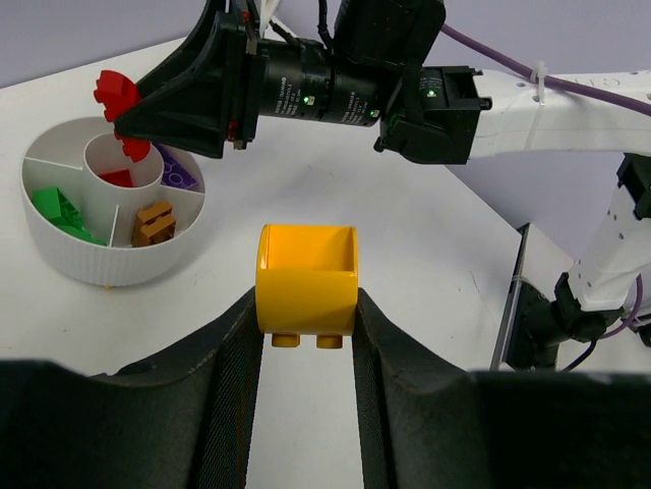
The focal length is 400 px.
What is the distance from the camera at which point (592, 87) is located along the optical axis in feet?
1.020

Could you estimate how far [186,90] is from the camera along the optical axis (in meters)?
0.278

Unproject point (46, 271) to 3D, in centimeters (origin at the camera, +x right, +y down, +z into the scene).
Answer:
(-26.1, 2.3, 37.0)

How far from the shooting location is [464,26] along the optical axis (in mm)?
707

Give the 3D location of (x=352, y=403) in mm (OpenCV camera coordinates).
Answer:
(32, 178, 450)

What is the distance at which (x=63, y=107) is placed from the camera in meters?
0.470

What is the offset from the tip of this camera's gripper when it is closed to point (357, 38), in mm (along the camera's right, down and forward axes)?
(29, -164, 128)

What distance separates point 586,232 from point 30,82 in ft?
3.211

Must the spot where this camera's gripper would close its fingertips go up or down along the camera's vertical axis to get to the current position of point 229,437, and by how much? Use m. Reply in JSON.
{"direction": "down", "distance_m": 0.027}

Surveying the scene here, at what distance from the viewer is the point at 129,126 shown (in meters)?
0.293

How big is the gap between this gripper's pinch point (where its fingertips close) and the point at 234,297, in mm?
317

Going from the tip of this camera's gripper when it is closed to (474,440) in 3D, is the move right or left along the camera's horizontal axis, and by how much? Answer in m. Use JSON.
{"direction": "right", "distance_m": 0.020}

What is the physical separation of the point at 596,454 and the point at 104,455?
0.051 meters

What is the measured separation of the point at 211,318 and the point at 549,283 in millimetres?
658

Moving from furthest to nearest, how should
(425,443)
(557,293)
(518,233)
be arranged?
(518,233) → (557,293) → (425,443)

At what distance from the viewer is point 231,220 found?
0.502 metres

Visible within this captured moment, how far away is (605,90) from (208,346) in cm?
36.7

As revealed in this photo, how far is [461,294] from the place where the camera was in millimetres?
641

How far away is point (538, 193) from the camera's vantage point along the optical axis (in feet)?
2.690

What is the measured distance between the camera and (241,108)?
0.957 feet

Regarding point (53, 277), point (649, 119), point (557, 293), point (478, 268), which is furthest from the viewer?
point (478, 268)

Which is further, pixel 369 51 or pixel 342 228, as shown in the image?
pixel 369 51

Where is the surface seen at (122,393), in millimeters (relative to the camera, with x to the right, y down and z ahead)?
(-23, 17, 45)

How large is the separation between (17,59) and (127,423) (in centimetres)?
55.5

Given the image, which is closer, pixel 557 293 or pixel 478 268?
pixel 557 293

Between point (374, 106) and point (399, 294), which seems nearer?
point (374, 106)

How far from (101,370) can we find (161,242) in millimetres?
124
